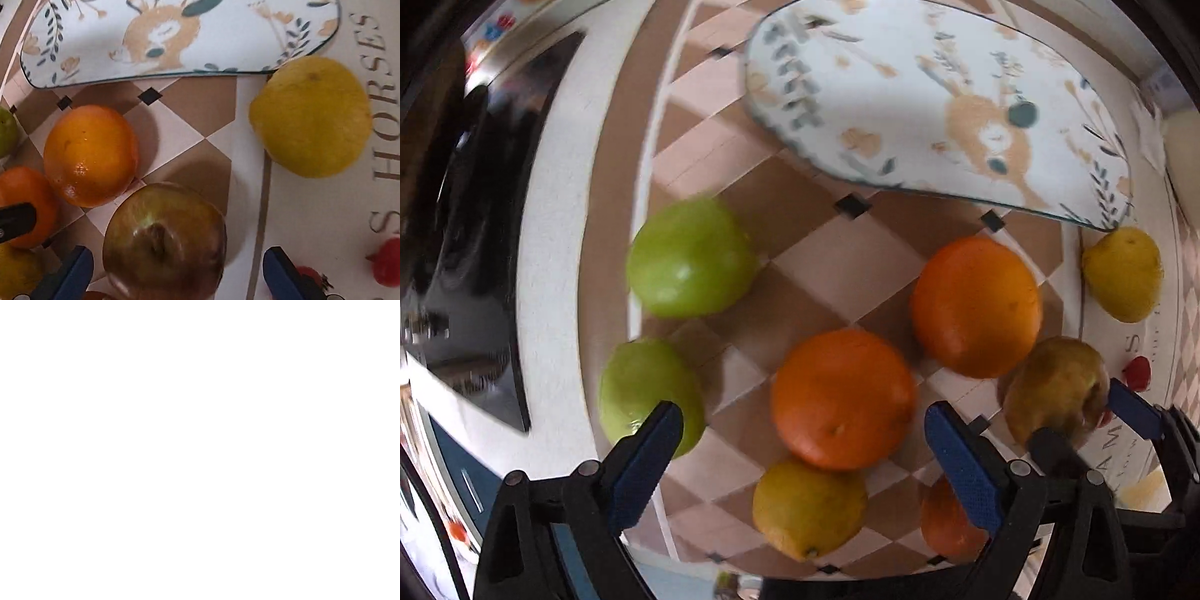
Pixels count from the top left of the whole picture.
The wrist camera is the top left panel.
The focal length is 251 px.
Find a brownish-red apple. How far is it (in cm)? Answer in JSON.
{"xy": [165, 245], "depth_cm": 10.3}
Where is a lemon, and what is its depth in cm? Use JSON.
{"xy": [311, 116], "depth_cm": 8.8}
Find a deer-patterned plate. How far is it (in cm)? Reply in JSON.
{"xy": [179, 17], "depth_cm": 16.5}
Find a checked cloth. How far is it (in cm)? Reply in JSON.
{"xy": [191, 134], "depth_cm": 16.1}
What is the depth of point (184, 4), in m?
0.165
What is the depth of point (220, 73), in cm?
13.0
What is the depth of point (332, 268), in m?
0.127
